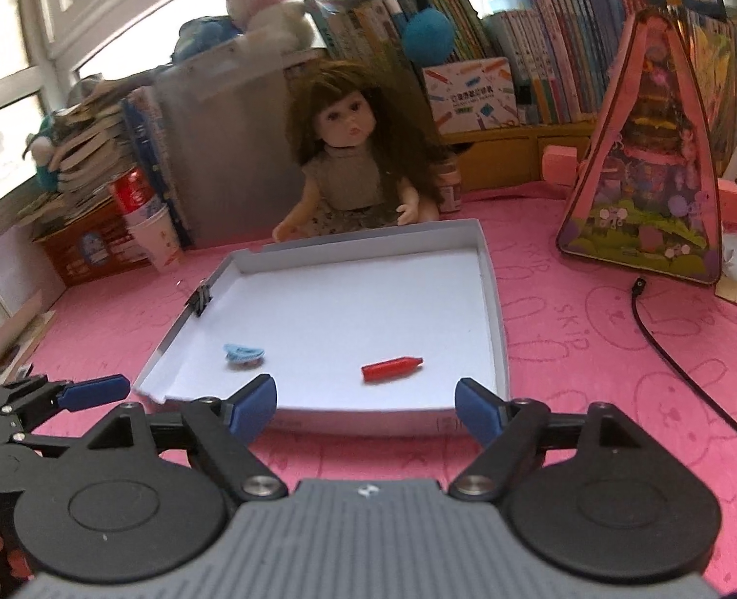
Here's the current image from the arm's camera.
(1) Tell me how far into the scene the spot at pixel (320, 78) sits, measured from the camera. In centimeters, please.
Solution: 33.3
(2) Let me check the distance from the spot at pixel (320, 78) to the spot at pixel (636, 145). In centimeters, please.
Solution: 31.8
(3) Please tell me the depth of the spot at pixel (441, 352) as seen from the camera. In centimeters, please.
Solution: 27.7
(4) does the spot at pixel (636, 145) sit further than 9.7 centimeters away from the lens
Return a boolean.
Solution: True
